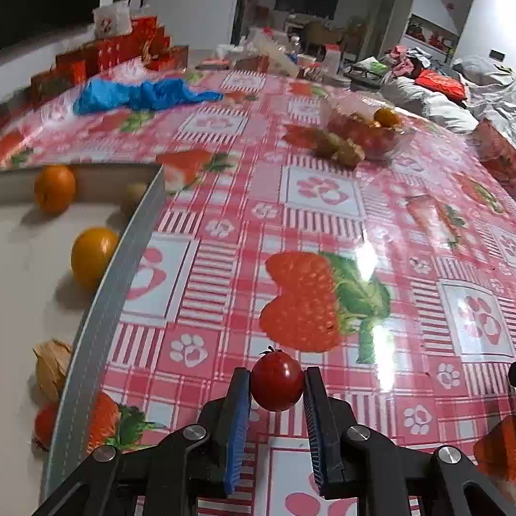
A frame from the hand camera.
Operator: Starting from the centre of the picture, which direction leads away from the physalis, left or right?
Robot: Right.
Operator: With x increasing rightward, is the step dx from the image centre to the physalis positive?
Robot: No.
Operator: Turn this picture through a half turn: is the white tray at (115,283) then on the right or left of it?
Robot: Right.
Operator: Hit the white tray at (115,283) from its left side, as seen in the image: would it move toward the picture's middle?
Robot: Yes.
